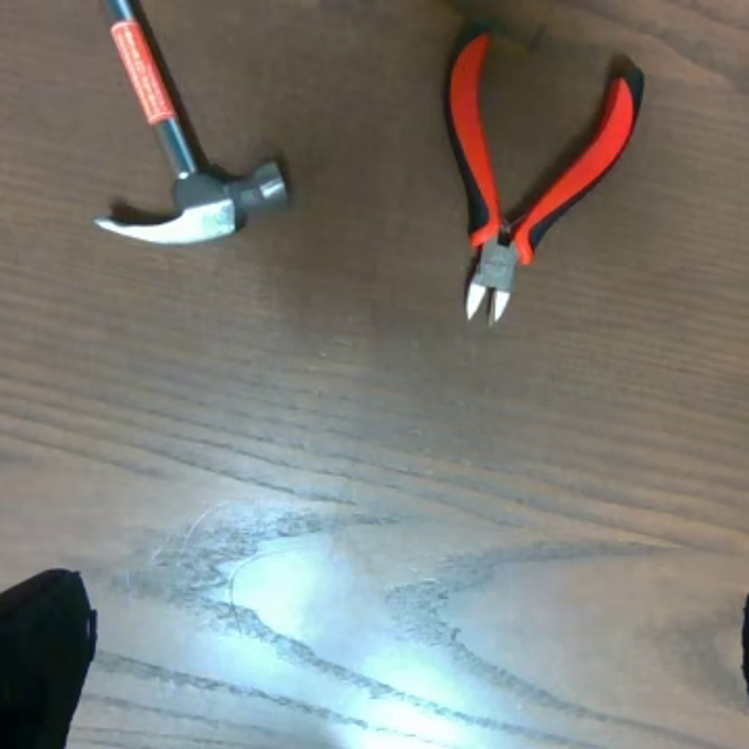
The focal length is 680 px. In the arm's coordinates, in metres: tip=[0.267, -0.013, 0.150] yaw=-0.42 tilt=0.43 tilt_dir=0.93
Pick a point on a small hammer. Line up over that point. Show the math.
Small hammer: at (217, 200)
Going straight down, the gripper lands at: (377, 448)
Offset right in the picture ≈ -0.057 m
Offset up in the picture ≈ 0.088 m
Picture right, in the arm's axes = (cos(yaw), sin(yaw)) = (cos(-0.42), sin(-0.42)) = (0.913, -0.408)
Picture up, in the arm's axes = (-sin(yaw), cos(yaw)) = (0.408, 0.913)
Move = offset right × picture right + offset up × picture up = -0.057 × (0.913, -0.408) + 0.088 × (0.408, 0.913) = (-0.016, 0.104) m
New position = tip + move = (0.267, -0.013) + (-0.016, 0.104) = (0.251, 0.091) m
Length of the move = √((-0.016)² + 0.104²) = 0.105 m
Lined up before moving (within 0.02 m)? 0.105 ≥ 0.02, so no
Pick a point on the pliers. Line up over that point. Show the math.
Pliers: at (504, 238)
Going straight down, the gripper lands at: (377, 448)
Offset right in the picture ≈ 0.045 m
Offset up in the picture ≈ 0.078 m
Picture right, in the arm's axes = (cos(yaw), sin(yaw)) = (cos(-0.42), sin(-0.42)) = (0.913, -0.408)
Picture up, in the arm's axes = (-sin(yaw), cos(yaw)) = (0.408, 0.913)
Move = offset right × picture right + offset up × picture up = 0.045 × (0.913, -0.408) + 0.078 × (0.408, 0.913) = (0.073, 0.053) m
New position = tip + move = (0.267, -0.013) + (0.073, 0.053) = (0.340, 0.040) m
Length of the move = √(0.073² + 0.053²) = 0.090 m
Lined up before moving (within 0.02 m)? 0.090 ≥ 0.02, so no
